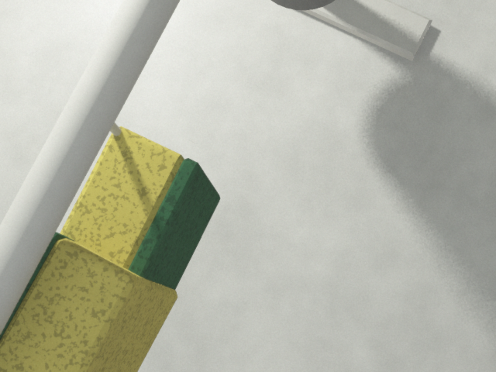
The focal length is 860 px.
| camera-to-sponge located at (143, 208) distance | 31.5 centimetres |
| point (438, 205) depth (from camera) | 58.2 centimetres |
| closer: point (146, 172) or point (304, 11) | point (146, 172) |
| farthest of point (77, 353) and point (367, 39) | point (367, 39) |
